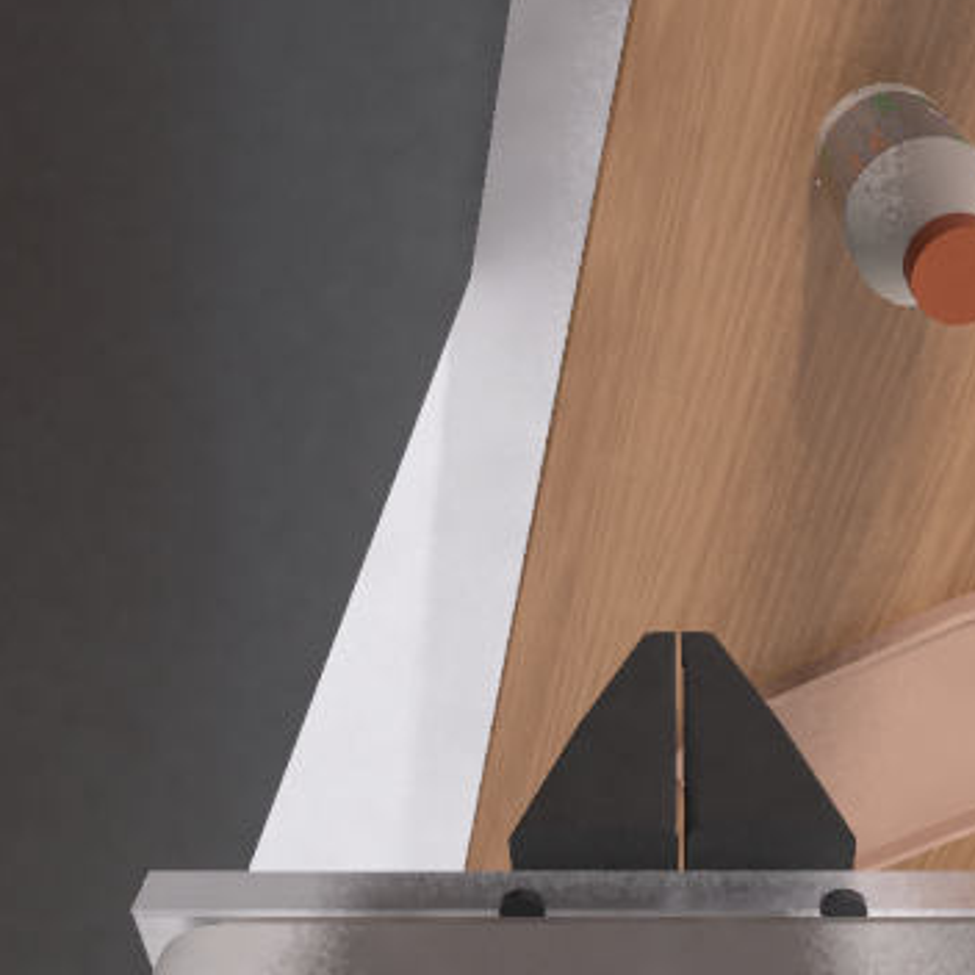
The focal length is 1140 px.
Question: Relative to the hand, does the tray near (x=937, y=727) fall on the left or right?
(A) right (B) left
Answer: A

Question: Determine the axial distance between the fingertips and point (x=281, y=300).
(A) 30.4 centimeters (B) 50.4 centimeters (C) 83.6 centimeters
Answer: A

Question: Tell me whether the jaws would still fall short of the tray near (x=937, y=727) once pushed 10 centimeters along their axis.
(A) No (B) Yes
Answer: B

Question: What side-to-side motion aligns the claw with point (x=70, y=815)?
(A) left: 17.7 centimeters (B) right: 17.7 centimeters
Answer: A

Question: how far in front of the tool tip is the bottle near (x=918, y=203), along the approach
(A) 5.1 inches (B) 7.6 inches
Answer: B

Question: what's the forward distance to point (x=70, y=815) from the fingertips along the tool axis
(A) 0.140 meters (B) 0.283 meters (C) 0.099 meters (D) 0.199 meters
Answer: C

